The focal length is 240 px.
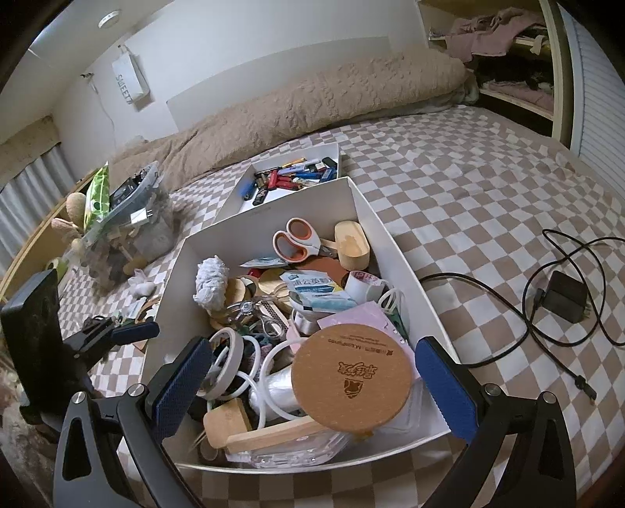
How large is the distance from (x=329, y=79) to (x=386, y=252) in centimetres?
89.6

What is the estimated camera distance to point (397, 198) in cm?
42.7

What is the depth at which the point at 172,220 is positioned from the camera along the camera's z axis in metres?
0.62

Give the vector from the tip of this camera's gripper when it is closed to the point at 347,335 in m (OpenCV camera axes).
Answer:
(0.027, 0.020, 0.070)

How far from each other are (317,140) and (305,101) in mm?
173

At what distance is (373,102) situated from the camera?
2.277 feet

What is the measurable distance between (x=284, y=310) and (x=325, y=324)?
8.1 cm

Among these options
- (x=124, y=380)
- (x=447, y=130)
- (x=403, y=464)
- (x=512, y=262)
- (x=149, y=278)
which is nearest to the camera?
(x=403, y=464)

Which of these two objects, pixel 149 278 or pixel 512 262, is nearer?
pixel 512 262

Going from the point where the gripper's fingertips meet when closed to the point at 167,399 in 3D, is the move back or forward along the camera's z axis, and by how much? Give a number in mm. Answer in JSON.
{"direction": "back", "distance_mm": 66}

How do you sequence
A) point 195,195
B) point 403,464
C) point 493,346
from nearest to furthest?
1. point 403,464
2. point 493,346
3. point 195,195

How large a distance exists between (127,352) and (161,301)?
0.26 metres

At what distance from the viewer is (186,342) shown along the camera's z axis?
0.845 ft

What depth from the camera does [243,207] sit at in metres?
0.57

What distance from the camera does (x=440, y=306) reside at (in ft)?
0.86

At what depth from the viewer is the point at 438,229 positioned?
0.34 meters

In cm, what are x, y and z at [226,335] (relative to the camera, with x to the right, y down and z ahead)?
(-10.4, 7.9, 26.4)

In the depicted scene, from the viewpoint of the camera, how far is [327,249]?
1.130 ft

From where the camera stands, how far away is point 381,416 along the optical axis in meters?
0.15

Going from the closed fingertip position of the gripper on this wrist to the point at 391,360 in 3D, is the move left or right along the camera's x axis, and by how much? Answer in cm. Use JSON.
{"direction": "right", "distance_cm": 6.2}

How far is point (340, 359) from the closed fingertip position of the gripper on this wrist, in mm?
67

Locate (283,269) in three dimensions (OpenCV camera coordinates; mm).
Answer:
(-42, 0, 319)

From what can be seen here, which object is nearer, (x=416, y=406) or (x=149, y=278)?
(x=416, y=406)

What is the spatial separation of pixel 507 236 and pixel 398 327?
25.2 centimetres

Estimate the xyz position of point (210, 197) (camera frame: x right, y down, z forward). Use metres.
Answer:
(-0.331, -0.228, 0.691)

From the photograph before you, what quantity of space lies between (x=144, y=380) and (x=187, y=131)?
3.612 feet

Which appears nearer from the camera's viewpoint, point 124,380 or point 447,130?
point 124,380
